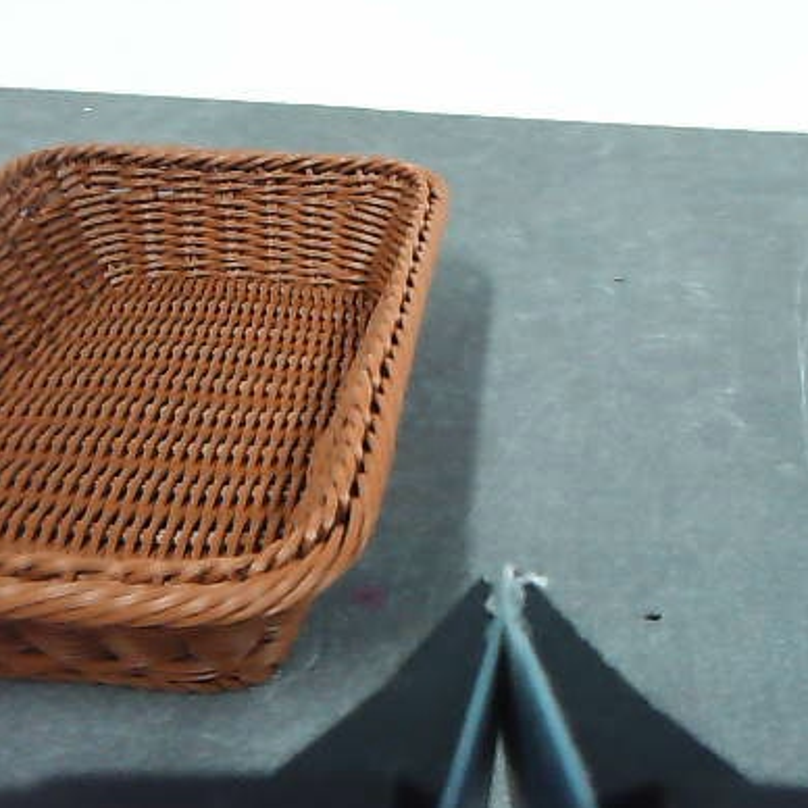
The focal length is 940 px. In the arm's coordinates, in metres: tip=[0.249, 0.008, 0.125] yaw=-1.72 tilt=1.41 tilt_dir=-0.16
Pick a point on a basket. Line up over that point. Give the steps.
Basket: at (119, 377)
Spot straight below the gripper: below the image
Error right in the image: about -0.149 m
Error up in the image: about 0.223 m
Image right, in the arm's axes = (cos(yaw), sin(yaw)) = (cos(-1.72), sin(-1.72)) = (-0.149, -0.989)
Image up, in the arm's axes = (-sin(yaw), cos(yaw)) = (0.989, -0.149)
Move = error right * image right + error up * image up = -0.149 * (-0.149, -0.989) + 0.223 * (0.989, -0.149) = (0.243, 0.114) m
Goal = tip + move = (0.249, 0.008) + (0.243, 0.114) = (0.492, 0.122) m
Length of the move = sqrt(0.243^2 + 0.114^2) = 0.268 m
Lined up to begin with (within 0.02 m)? 0.268 >= 0.02, so no
